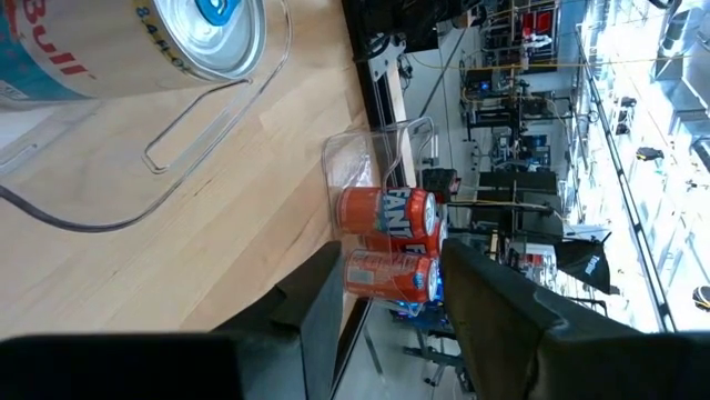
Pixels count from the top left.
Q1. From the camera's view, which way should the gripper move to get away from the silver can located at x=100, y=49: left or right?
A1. right

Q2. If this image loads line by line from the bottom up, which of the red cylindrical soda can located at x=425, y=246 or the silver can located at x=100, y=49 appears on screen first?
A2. the red cylindrical soda can

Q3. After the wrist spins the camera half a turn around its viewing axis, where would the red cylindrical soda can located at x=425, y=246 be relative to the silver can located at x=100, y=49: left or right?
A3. left

